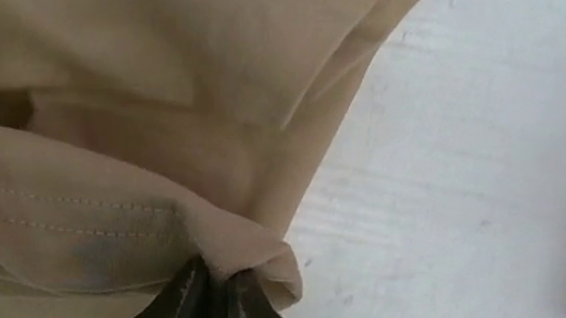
1. how much to nudge the hand left or right for the tan cloth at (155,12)
left 1.9cm
2. depth of the tan cloth
17.4cm
